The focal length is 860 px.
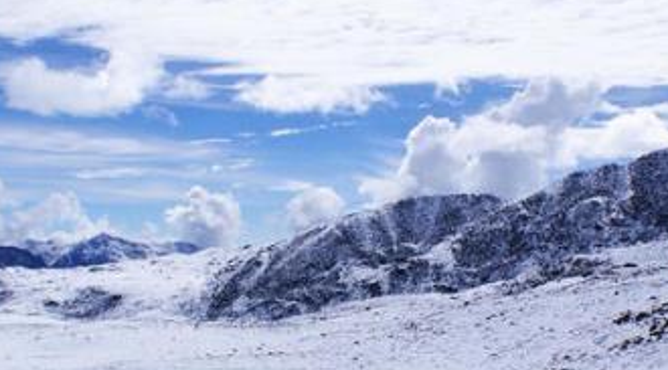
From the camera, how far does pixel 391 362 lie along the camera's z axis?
62650 millimetres

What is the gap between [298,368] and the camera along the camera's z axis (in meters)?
64.3

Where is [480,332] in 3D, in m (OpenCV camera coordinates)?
(11.24, 11.34, 66.18)

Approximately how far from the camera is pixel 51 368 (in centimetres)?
7386

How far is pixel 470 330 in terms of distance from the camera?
6780 cm

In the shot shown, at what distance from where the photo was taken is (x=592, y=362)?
4828 centimetres

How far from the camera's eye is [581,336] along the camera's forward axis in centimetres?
5586

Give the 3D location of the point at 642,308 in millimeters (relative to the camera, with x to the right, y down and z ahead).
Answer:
(21368, 8559, 59934)

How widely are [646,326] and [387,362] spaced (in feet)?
61.0

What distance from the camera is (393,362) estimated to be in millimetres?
62527

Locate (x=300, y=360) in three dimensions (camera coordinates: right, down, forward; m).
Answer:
(-2.71, 14.17, 69.18)

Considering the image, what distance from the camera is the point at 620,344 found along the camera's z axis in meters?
50.3

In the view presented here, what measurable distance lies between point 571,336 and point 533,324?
7.27 m

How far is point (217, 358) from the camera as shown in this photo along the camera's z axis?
75014mm
